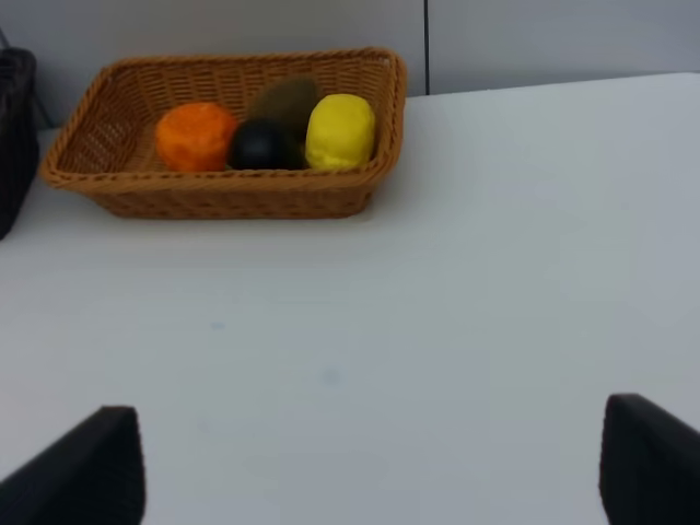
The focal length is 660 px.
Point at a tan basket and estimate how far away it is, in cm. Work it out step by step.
Location: (219, 198)
Opposite edges: (59, 135), (402, 132)
Apparent span = √((402 - 59)² + (135 - 132)²) = 343 px
Real span ≈ 29.2 cm
Distance = focal length · real span / apparent span = 660 · 29.2 / 343 = 56.2 cm
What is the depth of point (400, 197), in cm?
57.1
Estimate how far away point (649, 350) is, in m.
0.436
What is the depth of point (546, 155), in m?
0.588
